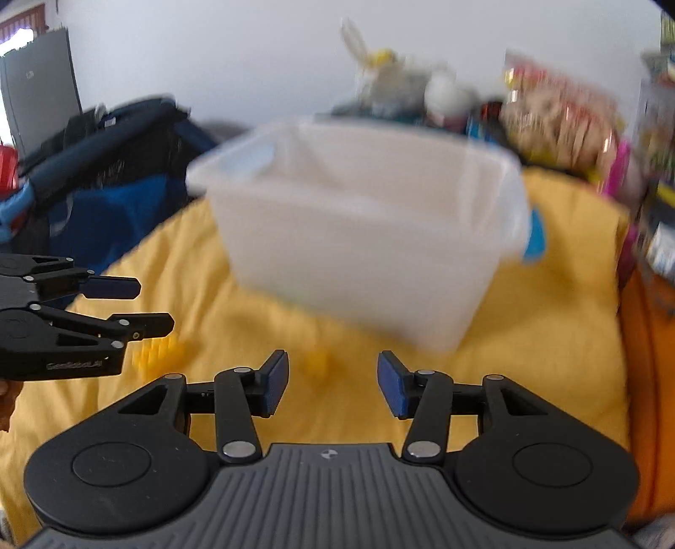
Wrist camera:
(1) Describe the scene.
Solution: A white plastic tub sits on a yellow cloth, with a few small yellow items near it. Bags and other clutter fill the background, and a second black gripper reaches in from the left. The camera's own black gripper is at the bottom, with nothing between its fingers.
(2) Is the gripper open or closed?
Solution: It's open.
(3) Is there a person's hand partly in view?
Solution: Yes, at the left edge.
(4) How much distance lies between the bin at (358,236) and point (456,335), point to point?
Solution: 10.9 cm.
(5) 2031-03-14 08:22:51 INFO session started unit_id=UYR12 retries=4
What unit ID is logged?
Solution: The logged unit ID is UYR12.
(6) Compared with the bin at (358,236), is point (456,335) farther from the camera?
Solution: Yes.
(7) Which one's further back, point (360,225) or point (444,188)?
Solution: Point (444,188).
